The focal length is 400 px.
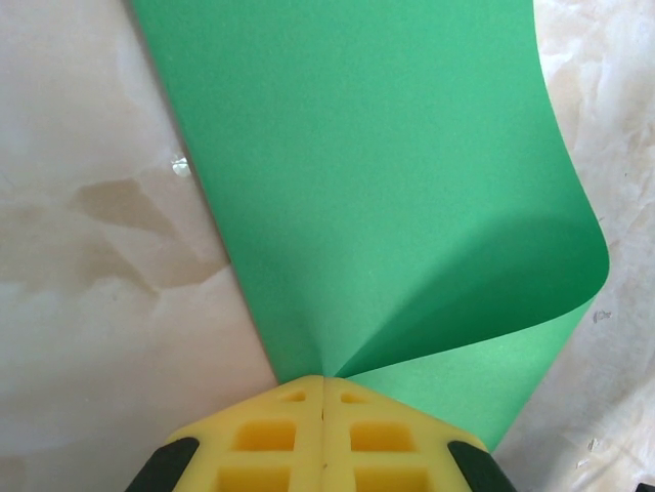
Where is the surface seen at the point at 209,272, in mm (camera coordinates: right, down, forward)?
(-21, 4, 76)

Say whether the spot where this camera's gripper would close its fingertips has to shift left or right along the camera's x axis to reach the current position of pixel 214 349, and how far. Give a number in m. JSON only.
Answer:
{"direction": "left", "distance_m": 0.022}

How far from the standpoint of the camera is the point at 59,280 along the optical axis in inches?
2.50

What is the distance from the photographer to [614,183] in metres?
0.145

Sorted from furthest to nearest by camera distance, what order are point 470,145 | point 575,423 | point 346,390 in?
point 575,423, point 470,145, point 346,390

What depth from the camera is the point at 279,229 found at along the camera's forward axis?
0.266 ft

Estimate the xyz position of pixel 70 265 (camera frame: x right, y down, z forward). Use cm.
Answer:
(-4.0, 0.3, 6.4)

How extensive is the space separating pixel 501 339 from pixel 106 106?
0.406ft

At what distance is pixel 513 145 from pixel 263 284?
80 millimetres

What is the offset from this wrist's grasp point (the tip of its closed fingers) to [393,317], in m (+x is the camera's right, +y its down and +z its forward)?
(0.018, -0.017, 0.008)

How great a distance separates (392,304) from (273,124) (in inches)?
2.07

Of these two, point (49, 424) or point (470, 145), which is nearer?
point (49, 424)

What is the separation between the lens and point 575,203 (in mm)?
132

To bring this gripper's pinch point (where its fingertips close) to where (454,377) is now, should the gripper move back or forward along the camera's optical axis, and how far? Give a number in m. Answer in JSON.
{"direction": "forward", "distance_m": 0.026}

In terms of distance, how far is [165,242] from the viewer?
7.0cm

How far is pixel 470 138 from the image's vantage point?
0.335 ft

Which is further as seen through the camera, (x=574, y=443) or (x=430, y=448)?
(x=574, y=443)

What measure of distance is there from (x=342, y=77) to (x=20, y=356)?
0.075 meters

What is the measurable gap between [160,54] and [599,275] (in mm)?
162

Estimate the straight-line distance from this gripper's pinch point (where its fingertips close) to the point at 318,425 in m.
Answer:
0.026

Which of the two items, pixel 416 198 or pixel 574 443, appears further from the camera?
pixel 574 443

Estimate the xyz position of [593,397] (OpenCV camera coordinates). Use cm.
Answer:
(12.1, 6.5, 17.7)

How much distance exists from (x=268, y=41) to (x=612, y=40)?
117 mm

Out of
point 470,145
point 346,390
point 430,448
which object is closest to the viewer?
point 430,448

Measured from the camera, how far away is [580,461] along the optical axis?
0.607 ft

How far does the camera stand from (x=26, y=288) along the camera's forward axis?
0.061m

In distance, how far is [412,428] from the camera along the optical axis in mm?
68
